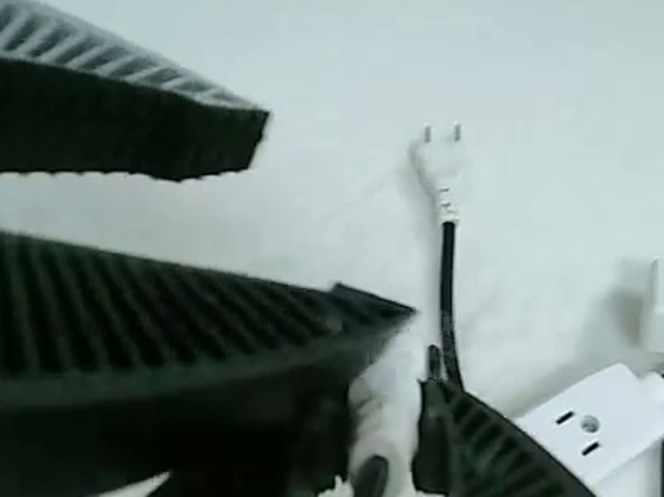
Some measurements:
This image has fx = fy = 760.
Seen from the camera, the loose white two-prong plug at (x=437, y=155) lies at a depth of 31.9 cm.
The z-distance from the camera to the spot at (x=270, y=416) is 10.1 cm.
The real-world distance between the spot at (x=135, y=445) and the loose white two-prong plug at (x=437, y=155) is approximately 25.2 cm.
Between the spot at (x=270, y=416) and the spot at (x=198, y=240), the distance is 22.9 cm.
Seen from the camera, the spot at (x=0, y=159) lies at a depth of 10.4 cm.
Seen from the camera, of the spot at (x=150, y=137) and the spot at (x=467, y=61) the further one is the spot at (x=467, y=61).
